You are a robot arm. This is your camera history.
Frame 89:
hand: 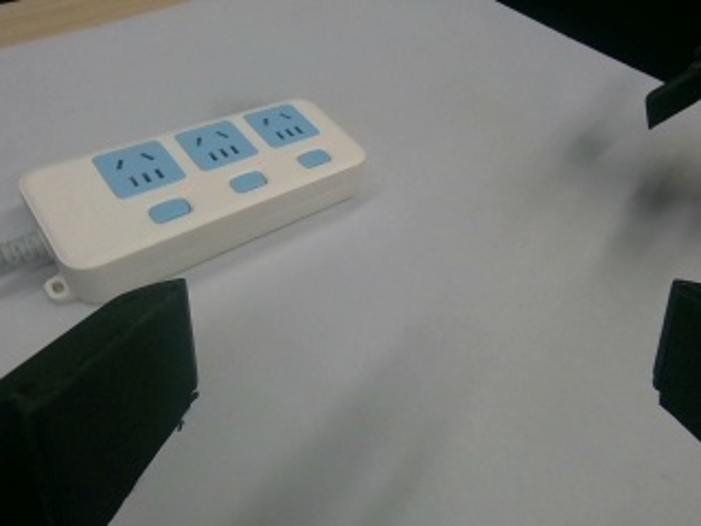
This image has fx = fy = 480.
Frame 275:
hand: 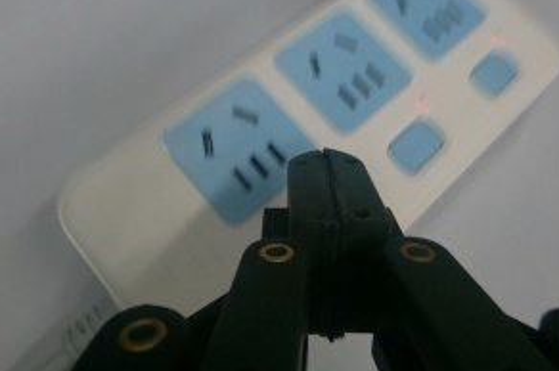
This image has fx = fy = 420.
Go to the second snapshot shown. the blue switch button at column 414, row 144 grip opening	1.2 cm.
